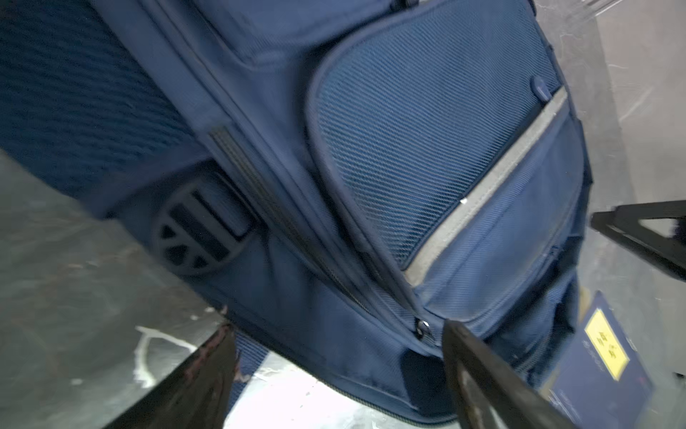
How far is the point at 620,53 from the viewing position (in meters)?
0.496

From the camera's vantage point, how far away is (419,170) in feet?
0.412

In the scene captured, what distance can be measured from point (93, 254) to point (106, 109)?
2.54 inches

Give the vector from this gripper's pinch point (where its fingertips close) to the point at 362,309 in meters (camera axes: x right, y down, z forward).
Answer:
(0.011, -0.001, 0.028)

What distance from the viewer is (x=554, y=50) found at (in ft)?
1.243

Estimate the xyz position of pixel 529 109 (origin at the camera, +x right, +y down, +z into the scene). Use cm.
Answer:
(14.4, -6.8, 18.4)

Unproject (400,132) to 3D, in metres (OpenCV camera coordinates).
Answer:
(0.029, -0.034, 0.121)

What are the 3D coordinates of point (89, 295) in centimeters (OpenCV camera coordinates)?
(-10.9, 3.7, 10.3)

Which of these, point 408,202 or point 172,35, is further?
point 408,202

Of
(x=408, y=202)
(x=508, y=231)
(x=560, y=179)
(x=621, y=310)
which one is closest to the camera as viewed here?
(x=408, y=202)

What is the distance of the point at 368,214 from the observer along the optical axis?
11.0 cm

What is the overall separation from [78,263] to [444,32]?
0.216m

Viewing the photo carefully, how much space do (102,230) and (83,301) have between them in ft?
0.093

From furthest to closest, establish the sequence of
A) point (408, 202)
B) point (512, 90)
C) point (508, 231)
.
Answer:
point (512, 90) > point (508, 231) > point (408, 202)

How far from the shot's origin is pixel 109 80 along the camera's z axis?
79mm

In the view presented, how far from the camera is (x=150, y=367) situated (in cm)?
10.9

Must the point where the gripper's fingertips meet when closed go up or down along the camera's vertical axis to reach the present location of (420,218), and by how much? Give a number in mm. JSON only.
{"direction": "up", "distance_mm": 44}

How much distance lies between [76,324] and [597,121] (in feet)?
2.258

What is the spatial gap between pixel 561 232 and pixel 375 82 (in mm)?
203

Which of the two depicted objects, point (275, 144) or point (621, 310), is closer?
point (275, 144)

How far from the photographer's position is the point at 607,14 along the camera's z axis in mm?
501

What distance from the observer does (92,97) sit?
7.8 centimetres

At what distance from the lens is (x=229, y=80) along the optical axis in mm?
85

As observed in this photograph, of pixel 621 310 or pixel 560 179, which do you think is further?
pixel 621 310

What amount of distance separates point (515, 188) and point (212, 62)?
0.597 ft

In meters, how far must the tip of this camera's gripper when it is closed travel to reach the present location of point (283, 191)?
0.060

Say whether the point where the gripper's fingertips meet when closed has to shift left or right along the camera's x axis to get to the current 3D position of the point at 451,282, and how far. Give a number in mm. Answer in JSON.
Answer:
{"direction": "right", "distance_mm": 60}
